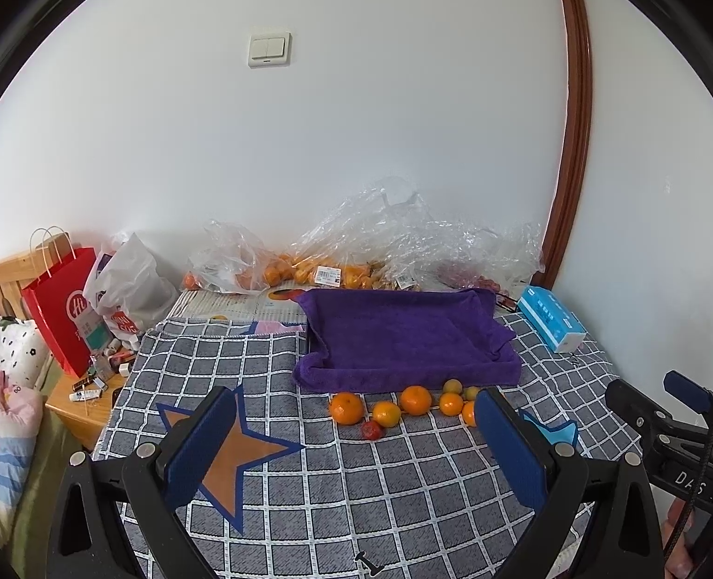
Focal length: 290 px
If I'm looking through this camera, how far away is the surface at 378,374 (mm)? Return JSON.
Answer: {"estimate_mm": 354}
Of the two, the surface at 328,91 and the surface at 380,412, which one is farther back? Return JSON.
Answer: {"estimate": "surface at 328,91"}
Can you see whether the surface at 443,124 or the surface at 397,418 is farther from the camera? Return JSON.
Answer: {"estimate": "surface at 443,124"}
Estimate how far from the lens the surface at 298,116 is. I need it in mm. Return JSON.
Answer: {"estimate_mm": 517}
Estimate how far from the lens the surface at 182,296 is. I need it in mm. Return JSON.
Answer: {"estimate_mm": 520}
